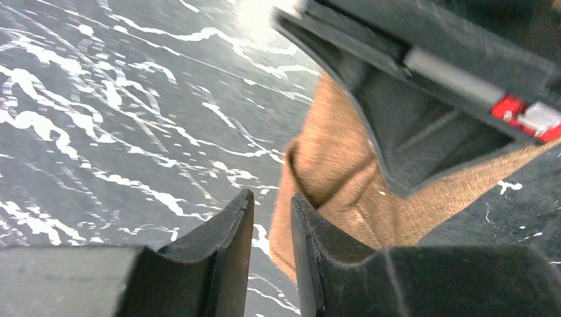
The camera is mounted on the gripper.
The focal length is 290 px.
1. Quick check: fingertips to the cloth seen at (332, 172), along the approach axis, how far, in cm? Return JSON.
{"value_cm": 2.7}
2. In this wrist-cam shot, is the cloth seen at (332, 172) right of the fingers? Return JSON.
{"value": true}
